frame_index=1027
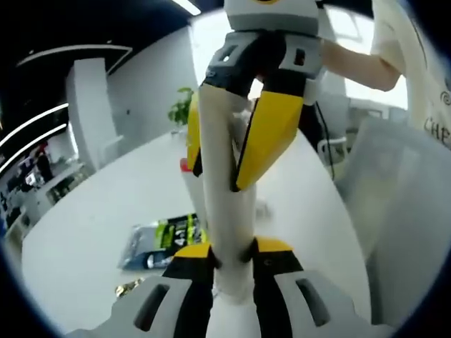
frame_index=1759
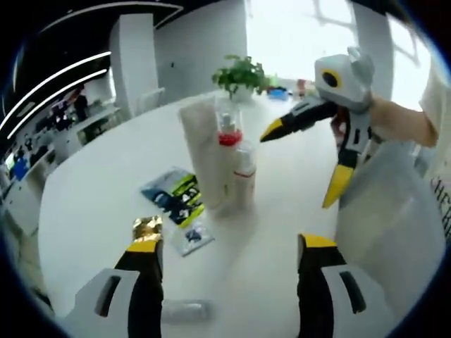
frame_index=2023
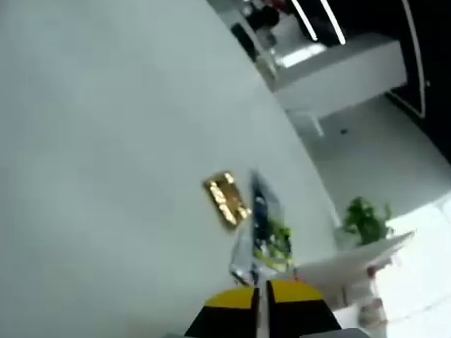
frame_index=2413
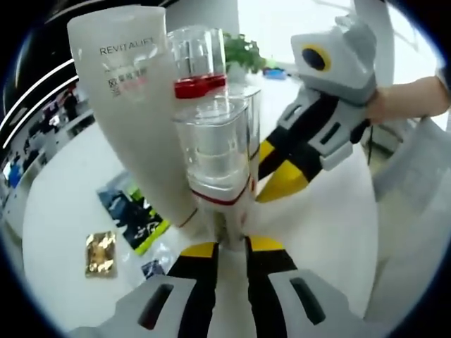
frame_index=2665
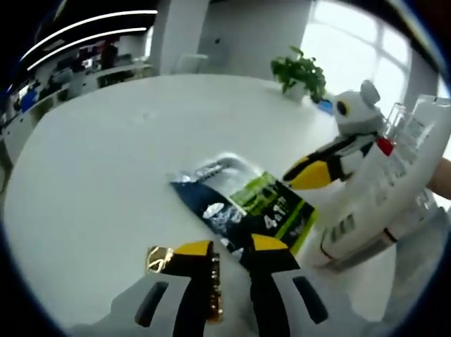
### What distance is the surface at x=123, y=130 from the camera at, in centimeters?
approx. 22.8 cm

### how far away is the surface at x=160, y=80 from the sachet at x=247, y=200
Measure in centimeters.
approx. 73.9 cm

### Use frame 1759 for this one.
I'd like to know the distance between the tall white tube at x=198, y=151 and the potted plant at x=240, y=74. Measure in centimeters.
approx. 86.5 cm

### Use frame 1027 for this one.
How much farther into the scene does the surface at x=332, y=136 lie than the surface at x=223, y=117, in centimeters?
approx. 117.4 cm

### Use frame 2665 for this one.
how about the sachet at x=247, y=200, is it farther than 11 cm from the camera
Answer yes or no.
yes

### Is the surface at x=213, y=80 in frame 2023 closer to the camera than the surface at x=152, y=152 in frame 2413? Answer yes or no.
no

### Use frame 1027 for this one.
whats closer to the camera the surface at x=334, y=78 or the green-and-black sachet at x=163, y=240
the green-and-black sachet at x=163, y=240

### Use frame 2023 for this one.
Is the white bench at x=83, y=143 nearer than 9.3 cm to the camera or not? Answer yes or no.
no

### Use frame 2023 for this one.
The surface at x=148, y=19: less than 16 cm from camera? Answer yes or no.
no

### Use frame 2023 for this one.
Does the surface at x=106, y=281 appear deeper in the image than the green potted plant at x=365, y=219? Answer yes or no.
no

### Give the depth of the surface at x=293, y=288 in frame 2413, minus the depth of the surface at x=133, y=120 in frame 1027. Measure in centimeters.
-272.9 cm

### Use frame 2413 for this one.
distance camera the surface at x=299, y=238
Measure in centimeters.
approx. 12.7 cm

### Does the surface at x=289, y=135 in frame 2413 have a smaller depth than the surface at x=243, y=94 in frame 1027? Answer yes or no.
no

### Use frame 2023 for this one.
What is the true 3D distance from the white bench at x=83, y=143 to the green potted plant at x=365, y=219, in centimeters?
approx. 112.2 cm

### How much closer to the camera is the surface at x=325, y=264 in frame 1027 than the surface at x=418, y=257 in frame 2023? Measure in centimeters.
137.0 cm

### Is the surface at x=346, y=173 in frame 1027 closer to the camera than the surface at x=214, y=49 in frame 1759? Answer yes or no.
yes

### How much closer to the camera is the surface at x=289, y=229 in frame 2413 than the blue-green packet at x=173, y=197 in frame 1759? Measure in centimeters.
15.1 cm

